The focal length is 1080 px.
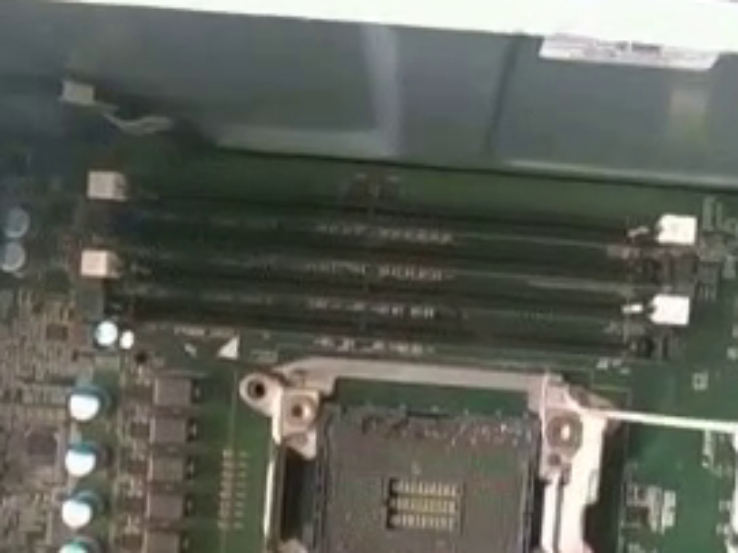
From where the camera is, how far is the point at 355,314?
296mm

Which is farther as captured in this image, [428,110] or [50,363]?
[50,363]

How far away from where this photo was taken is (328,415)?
29.2cm

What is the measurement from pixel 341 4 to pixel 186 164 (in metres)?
0.160

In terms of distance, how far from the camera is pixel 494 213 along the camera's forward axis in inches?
11.62

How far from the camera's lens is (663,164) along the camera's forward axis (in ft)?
0.913

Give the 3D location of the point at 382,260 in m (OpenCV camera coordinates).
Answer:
(0.004, -0.004, 0.295)

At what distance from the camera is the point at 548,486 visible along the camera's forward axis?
0.936 feet

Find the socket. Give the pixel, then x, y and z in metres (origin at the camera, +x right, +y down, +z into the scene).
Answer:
(420, 510), at (0.014, 0.064, 0.289)

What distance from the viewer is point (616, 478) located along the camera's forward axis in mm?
290

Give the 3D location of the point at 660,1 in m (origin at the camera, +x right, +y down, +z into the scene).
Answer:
(0.039, -0.037, 0.147)

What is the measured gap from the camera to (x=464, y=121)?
0.812 feet

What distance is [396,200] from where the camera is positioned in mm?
297

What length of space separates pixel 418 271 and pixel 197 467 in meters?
0.081

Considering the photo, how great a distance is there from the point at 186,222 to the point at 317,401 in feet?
0.199

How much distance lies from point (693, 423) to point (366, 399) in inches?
3.53

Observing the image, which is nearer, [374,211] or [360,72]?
[360,72]

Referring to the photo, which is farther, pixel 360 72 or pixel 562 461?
pixel 562 461
